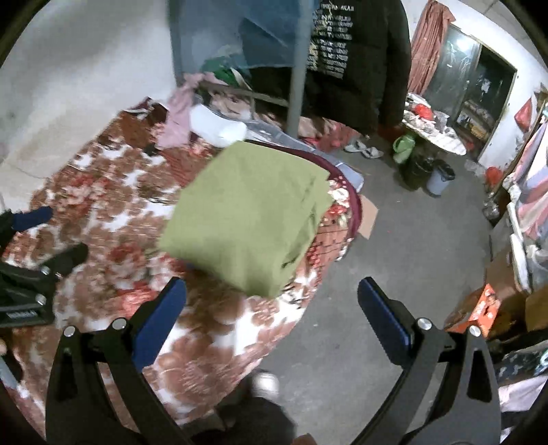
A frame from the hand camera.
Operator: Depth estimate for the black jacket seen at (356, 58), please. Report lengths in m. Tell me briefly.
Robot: 0.47 m from the camera.
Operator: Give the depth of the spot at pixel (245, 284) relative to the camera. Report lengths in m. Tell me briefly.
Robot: Roughly 0.37 m from the viewpoint.
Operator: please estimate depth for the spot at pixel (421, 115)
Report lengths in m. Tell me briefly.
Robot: 1.46 m, roughly.
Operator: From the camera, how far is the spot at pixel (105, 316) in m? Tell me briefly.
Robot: About 0.39 m.
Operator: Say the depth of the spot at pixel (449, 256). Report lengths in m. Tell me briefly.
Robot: Roughly 1.20 m.
